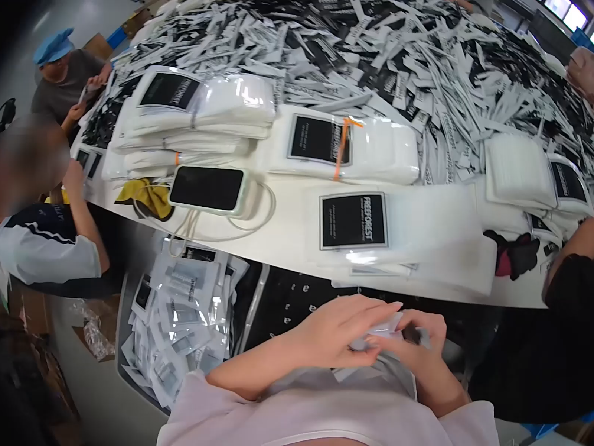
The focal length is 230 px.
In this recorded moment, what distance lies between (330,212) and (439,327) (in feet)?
0.75

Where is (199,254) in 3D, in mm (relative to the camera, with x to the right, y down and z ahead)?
(-243, 78, 529)

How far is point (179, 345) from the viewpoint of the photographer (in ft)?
1.52

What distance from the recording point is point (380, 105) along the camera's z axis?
1.184 ft

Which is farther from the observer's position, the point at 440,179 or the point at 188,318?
the point at 188,318

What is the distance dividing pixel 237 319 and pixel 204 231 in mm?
201

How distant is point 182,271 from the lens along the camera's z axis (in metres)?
0.51

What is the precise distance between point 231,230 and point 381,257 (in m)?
0.25

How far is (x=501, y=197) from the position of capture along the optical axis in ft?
0.81

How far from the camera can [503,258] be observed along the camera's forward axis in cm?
27.7

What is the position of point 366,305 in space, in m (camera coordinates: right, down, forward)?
(0.070, 0.083, 0.213)

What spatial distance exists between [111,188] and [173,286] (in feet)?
1.04

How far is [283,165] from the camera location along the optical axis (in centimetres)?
35.0

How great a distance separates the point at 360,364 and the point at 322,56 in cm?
50.8

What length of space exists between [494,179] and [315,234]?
31.4cm

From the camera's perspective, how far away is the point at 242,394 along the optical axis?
0.25 m

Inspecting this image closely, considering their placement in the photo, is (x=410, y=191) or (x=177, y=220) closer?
(x=410, y=191)

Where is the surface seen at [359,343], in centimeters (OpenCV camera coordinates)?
(6.6, 13.2, 21.9)

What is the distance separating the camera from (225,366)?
0.883 feet

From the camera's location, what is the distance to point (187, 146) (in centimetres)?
35.3

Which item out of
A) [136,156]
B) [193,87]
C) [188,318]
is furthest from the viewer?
[188,318]

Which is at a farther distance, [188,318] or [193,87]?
[188,318]

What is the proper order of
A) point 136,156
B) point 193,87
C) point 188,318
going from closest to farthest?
point 193,87 < point 136,156 < point 188,318
